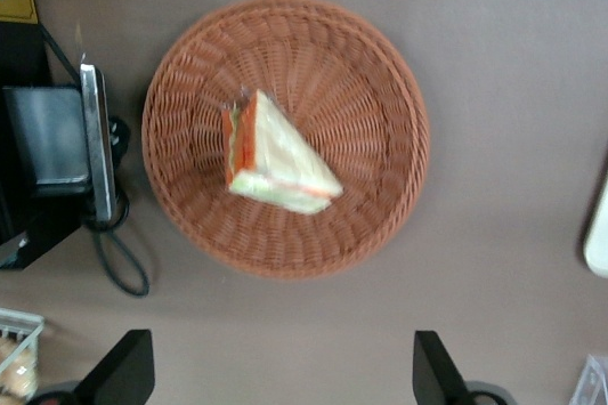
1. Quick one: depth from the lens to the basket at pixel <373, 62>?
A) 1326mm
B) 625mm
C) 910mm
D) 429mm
D
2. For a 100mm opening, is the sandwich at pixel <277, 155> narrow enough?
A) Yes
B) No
B
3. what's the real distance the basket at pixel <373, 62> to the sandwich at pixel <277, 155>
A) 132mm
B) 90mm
A
